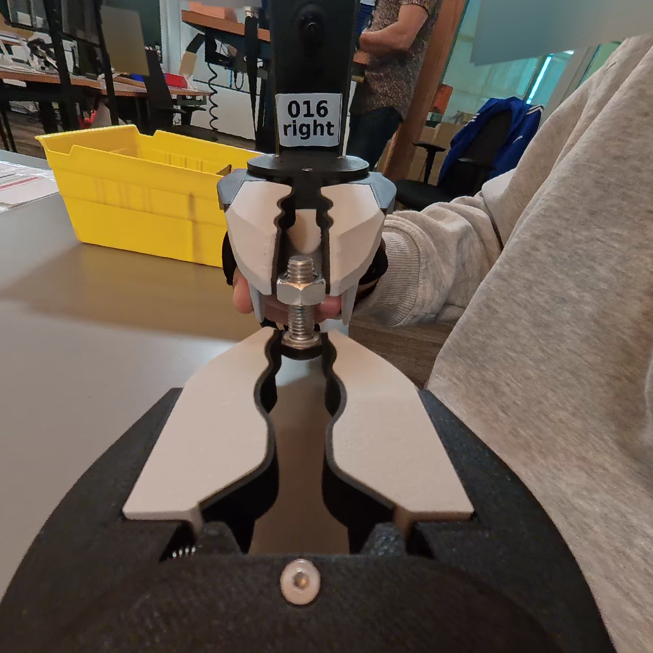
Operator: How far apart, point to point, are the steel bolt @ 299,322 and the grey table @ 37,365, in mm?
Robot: 215 mm
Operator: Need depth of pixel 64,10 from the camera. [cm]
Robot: 99.8 cm
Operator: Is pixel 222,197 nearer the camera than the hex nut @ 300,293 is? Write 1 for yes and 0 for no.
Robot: 0
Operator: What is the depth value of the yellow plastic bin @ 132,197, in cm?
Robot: 34.7 cm
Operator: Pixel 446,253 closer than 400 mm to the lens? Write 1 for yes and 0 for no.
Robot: 1
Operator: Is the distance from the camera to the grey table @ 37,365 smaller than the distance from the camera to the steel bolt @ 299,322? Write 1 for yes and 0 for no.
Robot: 0
